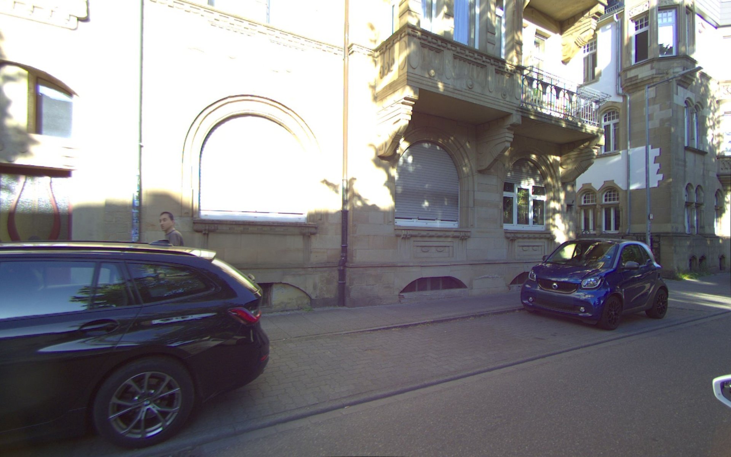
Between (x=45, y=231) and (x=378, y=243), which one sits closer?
(x=45, y=231)

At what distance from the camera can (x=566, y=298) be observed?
680cm

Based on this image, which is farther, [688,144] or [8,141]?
[688,144]

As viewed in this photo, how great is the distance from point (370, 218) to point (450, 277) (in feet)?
9.28

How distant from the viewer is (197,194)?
6.76m

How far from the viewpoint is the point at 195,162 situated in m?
6.74

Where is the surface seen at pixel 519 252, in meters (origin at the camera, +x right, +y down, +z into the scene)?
(4.24, 0.58, 10.54)

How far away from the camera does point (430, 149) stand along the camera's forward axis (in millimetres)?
9191

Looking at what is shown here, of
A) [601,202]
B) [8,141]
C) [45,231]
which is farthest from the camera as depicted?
[601,202]

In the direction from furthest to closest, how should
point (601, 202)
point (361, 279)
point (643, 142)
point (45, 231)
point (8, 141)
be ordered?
point (601, 202) > point (643, 142) > point (361, 279) > point (45, 231) > point (8, 141)

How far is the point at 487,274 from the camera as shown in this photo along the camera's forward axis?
32.0 feet

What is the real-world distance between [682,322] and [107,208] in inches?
405

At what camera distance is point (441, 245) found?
9.11 m

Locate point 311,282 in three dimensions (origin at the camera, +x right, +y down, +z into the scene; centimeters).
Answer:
(-116, 99, 758)

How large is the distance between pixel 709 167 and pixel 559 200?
1227 cm

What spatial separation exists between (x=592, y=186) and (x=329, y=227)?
51.2 feet

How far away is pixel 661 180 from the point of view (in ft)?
51.2

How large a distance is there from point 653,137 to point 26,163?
65.7 ft

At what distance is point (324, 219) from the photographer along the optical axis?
780 cm

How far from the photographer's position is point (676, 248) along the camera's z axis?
1569 centimetres

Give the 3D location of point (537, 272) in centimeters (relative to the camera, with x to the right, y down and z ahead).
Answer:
(335, 78, 741)

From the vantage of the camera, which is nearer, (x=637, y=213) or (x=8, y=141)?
(x=8, y=141)

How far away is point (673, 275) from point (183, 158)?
18.0m
